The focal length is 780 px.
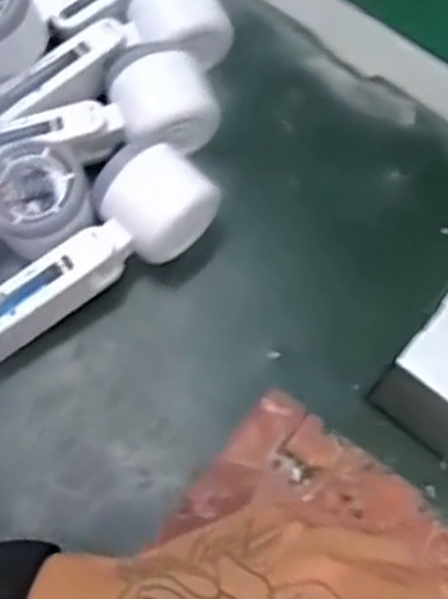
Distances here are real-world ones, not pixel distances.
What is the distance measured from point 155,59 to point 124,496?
0.824 ft

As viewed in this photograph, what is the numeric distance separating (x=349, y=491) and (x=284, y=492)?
0.031m

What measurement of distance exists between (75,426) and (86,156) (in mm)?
165

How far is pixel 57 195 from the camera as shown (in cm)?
42.8

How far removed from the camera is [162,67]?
0.456 metres

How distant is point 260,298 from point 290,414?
0.296 feet

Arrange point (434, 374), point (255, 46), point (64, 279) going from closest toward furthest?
point (434, 374), point (64, 279), point (255, 46)

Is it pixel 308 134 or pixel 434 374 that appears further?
pixel 308 134

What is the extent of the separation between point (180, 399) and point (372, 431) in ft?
0.350

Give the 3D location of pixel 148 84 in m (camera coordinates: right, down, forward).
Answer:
(-0.045, -0.129, 0.455)

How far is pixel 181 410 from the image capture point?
435 millimetres

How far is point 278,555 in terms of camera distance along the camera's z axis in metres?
0.301

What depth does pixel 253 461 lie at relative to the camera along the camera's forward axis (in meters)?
0.389

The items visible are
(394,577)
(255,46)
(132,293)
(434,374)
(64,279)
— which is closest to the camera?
(394,577)

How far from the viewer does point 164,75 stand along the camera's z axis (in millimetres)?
455

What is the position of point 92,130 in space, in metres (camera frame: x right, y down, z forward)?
(-0.078, -0.100, 0.451)

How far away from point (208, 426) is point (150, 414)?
3.2cm

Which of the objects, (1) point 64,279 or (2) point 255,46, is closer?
(1) point 64,279

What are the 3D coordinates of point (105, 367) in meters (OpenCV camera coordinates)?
(-0.067, 0.037, 0.439)

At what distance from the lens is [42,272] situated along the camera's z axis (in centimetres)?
41.9

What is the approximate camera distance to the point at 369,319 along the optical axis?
0.459 m

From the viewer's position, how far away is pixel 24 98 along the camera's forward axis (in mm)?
456
